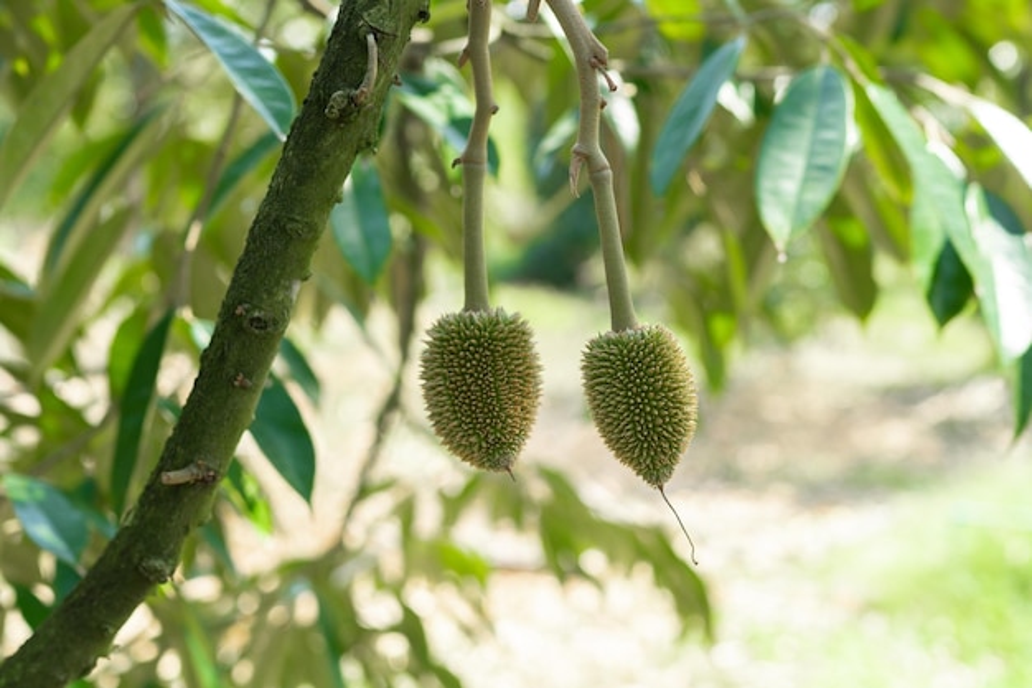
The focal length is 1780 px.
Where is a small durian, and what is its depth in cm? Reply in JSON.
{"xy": [642, 401], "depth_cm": 72.1}
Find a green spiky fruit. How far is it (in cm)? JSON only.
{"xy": [482, 385], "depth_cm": 74.1}
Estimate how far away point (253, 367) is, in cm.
72.1
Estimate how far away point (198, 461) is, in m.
0.733
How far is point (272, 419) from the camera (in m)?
0.916
